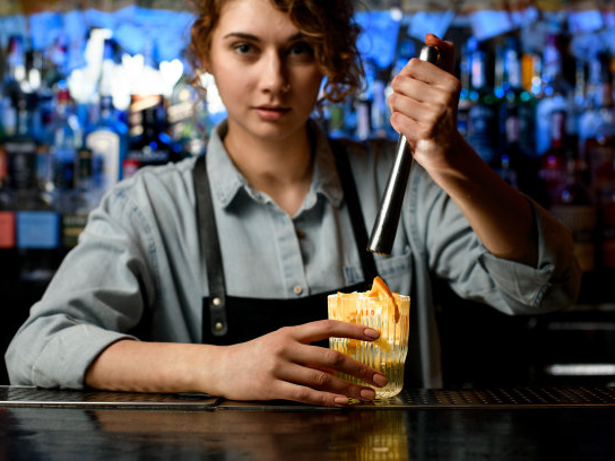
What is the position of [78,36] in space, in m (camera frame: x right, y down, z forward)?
(-0.72, -0.61, 2.53)

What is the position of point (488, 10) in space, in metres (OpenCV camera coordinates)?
(0.57, -0.69, 2.53)

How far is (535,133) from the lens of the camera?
2.42 meters

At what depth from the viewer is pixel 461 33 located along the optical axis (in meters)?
2.56

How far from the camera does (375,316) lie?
39.3 inches

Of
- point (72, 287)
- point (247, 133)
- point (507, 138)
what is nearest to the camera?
point (72, 287)

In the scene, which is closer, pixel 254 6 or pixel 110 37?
pixel 254 6

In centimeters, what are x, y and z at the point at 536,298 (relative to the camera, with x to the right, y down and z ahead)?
(39, 12, 138)

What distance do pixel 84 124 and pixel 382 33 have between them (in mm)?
969

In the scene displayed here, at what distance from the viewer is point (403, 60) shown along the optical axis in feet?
8.13

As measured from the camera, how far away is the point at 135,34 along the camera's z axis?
8.35ft

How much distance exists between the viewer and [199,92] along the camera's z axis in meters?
1.79

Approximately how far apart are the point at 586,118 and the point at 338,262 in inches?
49.5

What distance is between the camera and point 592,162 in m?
2.29

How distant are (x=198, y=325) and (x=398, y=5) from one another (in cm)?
142

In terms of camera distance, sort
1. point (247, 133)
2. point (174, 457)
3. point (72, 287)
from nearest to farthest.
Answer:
point (174, 457) < point (72, 287) < point (247, 133)

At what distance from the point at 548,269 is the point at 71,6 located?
184cm

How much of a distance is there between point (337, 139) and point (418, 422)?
0.94 m

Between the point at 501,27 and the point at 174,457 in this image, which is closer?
the point at 174,457

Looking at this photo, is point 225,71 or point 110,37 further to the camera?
point 110,37

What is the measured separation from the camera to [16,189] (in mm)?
2345

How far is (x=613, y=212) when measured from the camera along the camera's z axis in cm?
211

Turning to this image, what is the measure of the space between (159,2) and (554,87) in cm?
126
